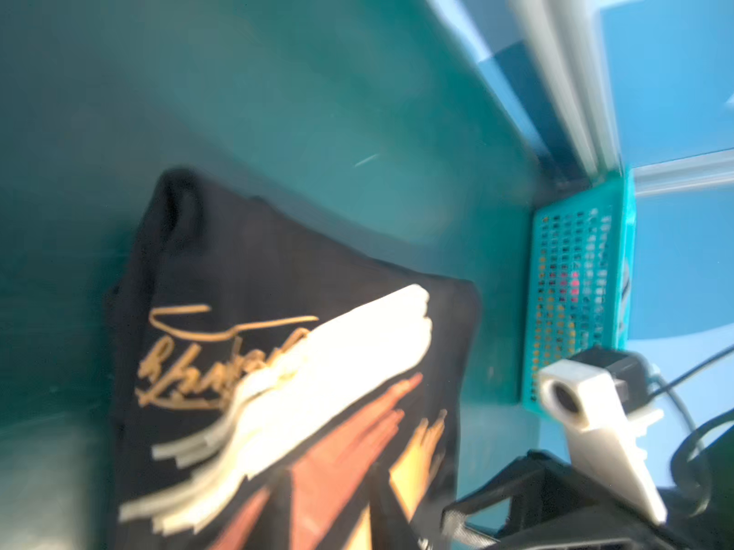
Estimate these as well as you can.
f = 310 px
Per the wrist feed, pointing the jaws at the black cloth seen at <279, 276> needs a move up.
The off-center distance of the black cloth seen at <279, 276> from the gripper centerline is 2 cm to the left.
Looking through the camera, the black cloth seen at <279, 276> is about 12 cm away.
